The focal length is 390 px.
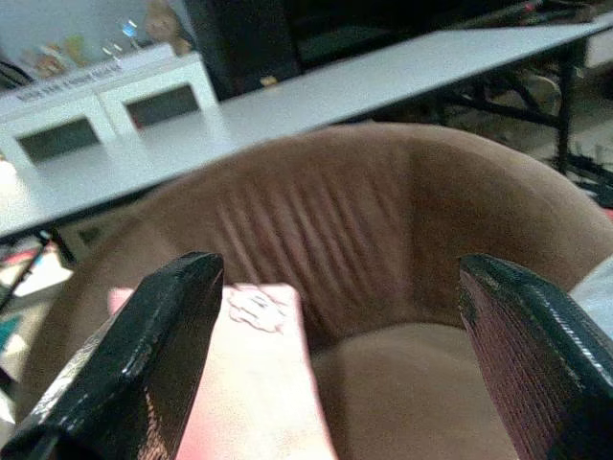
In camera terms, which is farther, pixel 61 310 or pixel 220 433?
pixel 61 310

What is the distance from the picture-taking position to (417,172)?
0.673 metres

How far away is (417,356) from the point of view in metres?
0.671

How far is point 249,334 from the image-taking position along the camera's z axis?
0.518m

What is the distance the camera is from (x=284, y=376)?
49.6 centimetres

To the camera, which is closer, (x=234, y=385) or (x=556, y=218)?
(x=234, y=385)

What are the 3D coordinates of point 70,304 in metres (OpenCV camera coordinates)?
(-0.341, 0.104, 0.559)

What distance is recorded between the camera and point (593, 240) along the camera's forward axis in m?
0.534

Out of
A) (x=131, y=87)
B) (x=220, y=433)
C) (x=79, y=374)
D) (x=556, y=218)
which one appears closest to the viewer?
(x=79, y=374)

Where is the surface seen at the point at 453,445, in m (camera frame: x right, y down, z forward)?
(0.193, 0.284, 0.518)

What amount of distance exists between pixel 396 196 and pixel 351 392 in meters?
0.337

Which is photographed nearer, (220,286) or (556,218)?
(220,286)

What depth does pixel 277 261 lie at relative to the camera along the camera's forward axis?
0.692 metres

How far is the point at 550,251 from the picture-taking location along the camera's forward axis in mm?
550

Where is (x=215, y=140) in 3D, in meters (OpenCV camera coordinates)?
(-0.223, -0.218, 0.933)

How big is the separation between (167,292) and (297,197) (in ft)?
2.065

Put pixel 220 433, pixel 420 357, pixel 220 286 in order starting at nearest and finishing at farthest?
pixel 220 286
pixel 220 433
pixel 420 357

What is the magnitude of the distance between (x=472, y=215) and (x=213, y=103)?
103.0 centimetres

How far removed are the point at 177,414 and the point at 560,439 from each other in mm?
66

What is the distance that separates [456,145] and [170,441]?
0.672 m

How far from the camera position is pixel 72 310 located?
0.552 meters

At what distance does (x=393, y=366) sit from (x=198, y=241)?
391 mm

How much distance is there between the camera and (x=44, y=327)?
0.547m
